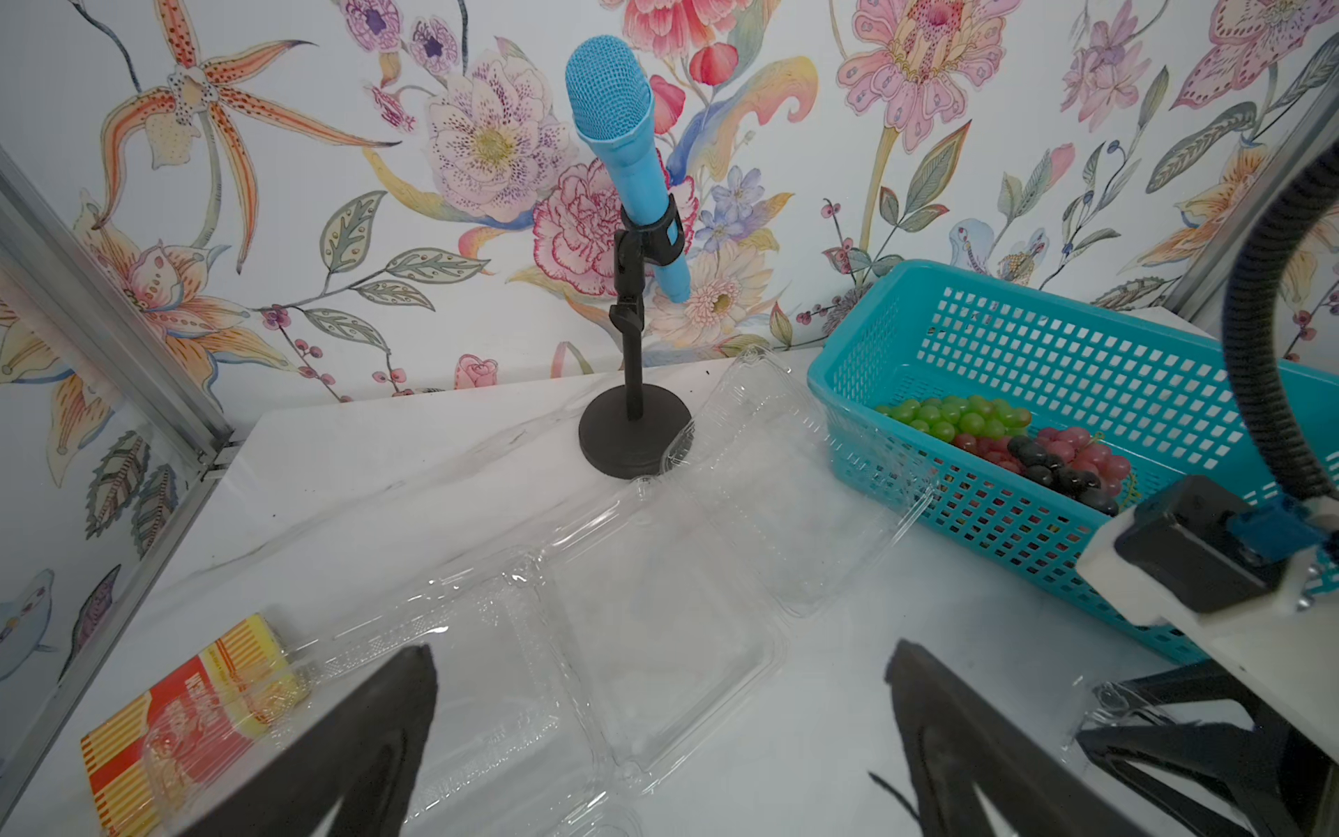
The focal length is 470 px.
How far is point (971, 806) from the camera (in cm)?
7.9
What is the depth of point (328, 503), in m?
0.407
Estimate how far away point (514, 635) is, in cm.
32.6
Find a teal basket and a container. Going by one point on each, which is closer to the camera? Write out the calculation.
Teal basket: at (941, 333), depth ≈ 48.7 cm
Container: at (602, 637), depth ≈ 32.5 cm
Depths: 32.5 < 48.7
Closer to the camera: container
